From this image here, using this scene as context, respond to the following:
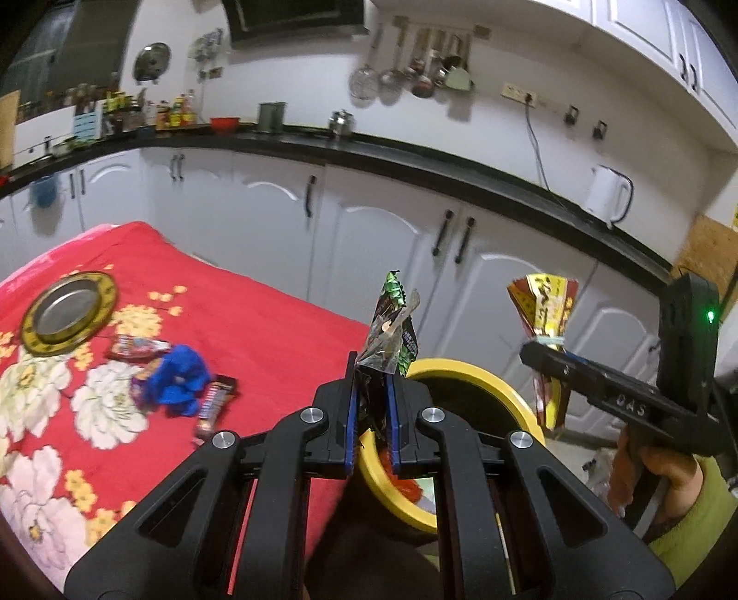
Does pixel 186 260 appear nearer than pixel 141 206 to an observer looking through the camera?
Yes

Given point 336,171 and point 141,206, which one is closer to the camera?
point 336,171

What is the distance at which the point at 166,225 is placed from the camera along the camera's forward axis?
118.4 cm

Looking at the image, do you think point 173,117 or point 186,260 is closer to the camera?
point 186,260

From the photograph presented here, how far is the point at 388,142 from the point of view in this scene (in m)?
1.15

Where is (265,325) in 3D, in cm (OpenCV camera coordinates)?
(-12.8, 3.9, 33.6)

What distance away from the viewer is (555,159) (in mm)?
896

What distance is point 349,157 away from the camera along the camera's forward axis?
69.0cm

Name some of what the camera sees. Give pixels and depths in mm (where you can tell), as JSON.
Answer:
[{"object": "crumpled green-and-black wrapper", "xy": [392, 333], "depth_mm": 99}, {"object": "gold-rimmed metal plate", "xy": [69, 312]}, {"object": "red flowered tablecloth", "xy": [258, 323], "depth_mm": 335}, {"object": "reddish wrapper", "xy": [136, 346], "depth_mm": 230}, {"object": "dark snack bar wrapper", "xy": [213, 409], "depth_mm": 210}, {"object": "yellow bin", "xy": [466, 374], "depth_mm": 421}]

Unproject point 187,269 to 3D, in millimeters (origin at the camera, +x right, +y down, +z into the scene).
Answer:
(-290, -39, 386)

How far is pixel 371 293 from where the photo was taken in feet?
2.86

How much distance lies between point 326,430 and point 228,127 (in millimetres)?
1249

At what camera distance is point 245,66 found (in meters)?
1.17

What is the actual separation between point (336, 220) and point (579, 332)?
2.572 feet

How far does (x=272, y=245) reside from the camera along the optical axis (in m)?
0.94

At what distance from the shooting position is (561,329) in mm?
178

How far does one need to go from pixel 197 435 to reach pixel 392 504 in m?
0.20

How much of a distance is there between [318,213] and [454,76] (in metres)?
0.79
